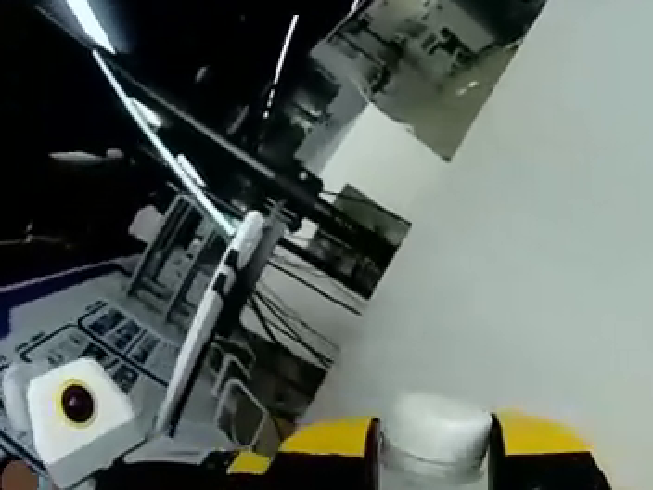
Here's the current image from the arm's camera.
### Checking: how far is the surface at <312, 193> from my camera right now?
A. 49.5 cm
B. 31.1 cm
A

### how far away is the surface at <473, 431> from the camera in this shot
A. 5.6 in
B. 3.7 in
B

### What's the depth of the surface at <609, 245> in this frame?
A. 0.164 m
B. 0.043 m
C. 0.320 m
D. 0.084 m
A

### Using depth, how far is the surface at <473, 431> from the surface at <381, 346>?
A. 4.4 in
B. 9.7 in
B

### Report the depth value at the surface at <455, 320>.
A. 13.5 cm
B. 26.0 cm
B

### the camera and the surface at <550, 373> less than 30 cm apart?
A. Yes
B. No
A

